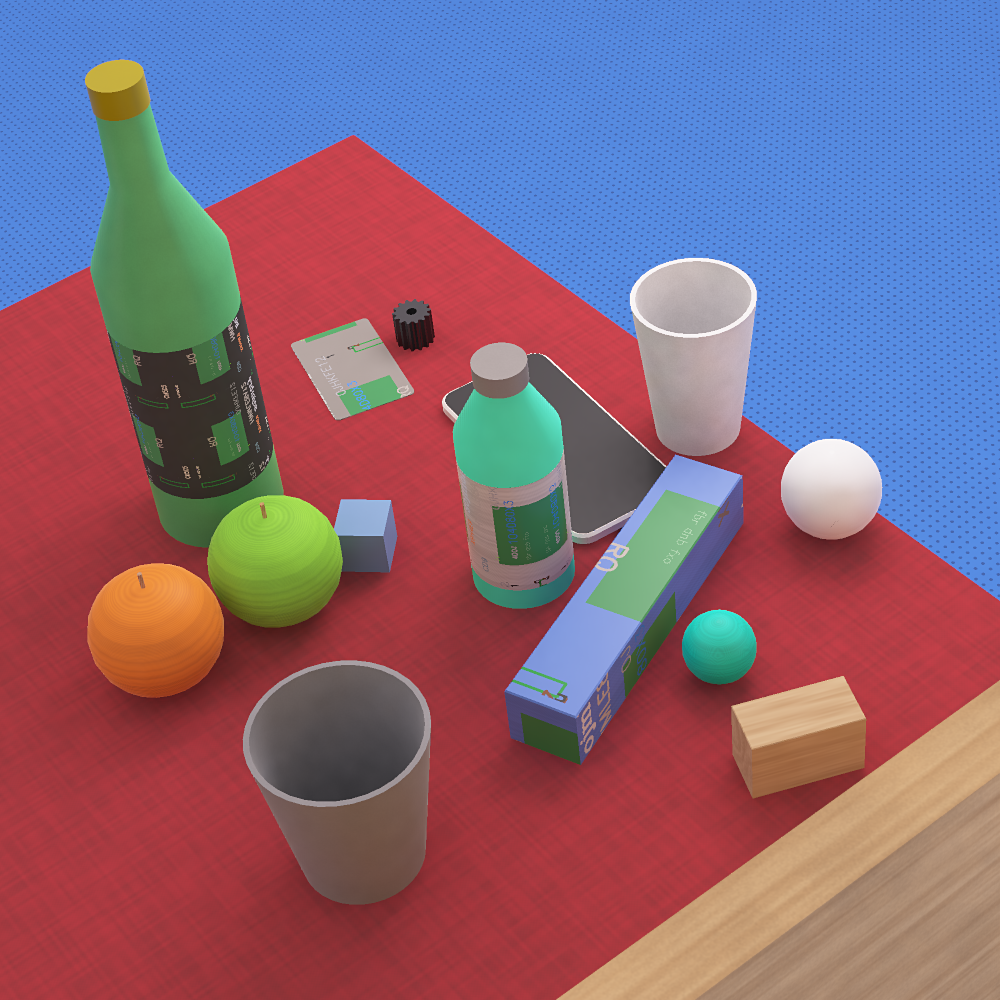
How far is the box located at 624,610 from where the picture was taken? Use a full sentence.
Relative to the camera, the box located at 624,610 sits at a depth of 115.5 centimetres.
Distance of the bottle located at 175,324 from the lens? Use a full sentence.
Looking through the camera, the bottle located at 175,324 is about 116.0 centimetres away.
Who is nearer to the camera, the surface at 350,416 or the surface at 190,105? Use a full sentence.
Of the surface at 350,416 and the surface at 190,105, the camera is closer to the surface at 350,416.
